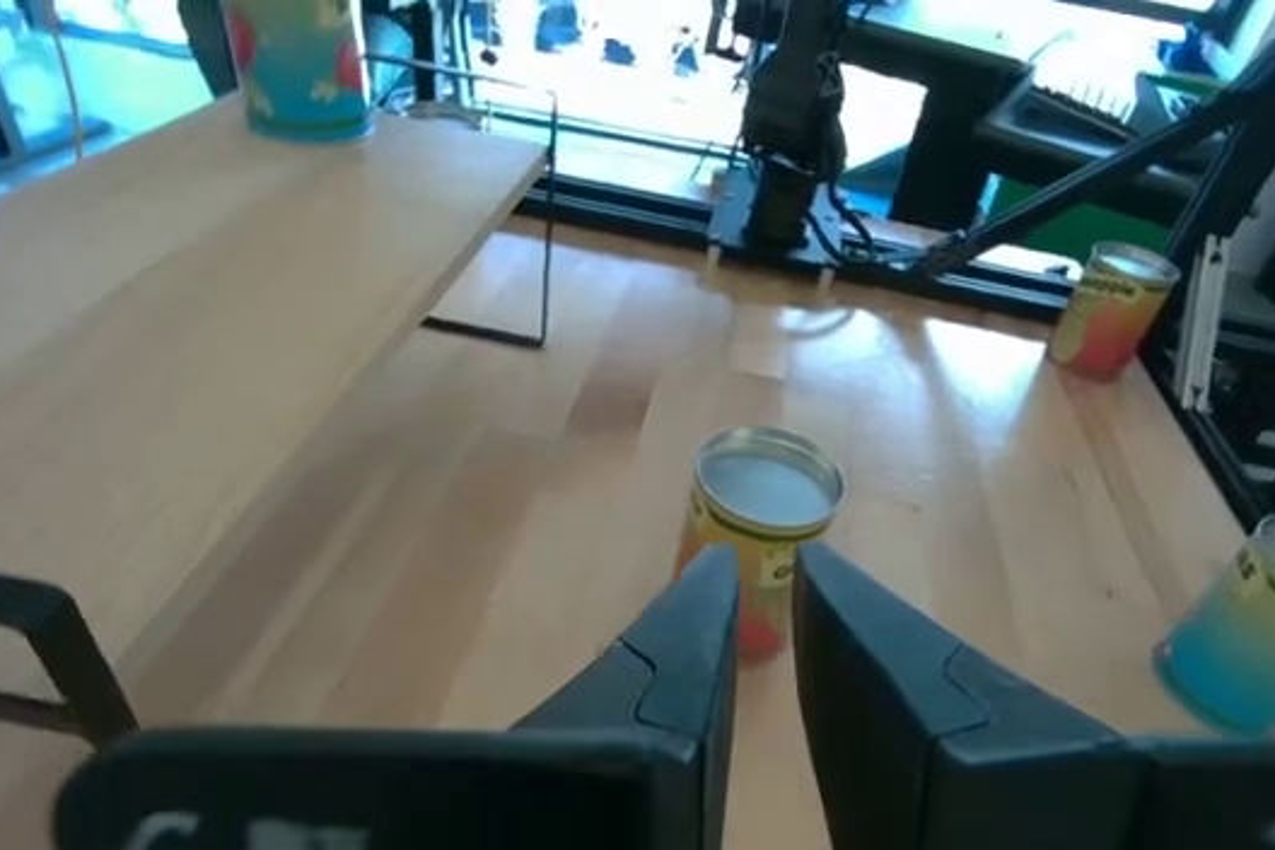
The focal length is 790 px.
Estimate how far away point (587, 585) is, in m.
0.41
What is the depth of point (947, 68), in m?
1.01
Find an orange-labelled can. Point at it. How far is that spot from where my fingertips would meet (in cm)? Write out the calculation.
Where the fingertips would meet: at (760, 579), depth ≈ 11.0 cm
Orange-labelled can: at (1128, 278), depth ≈ 61.2 cm
Ahead = object depth - fingertip depth = 61.2 - 11.0 = 50.2 cm
Right of the fingertips ≈ 33.8 cm
Down from the fingertips ≈ -14.8 cm
Total distance = √(ahead² + right² + down²) = √(50.2² + 33.8² + (-14.8)²) = 62.3 cm
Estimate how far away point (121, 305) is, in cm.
28.9
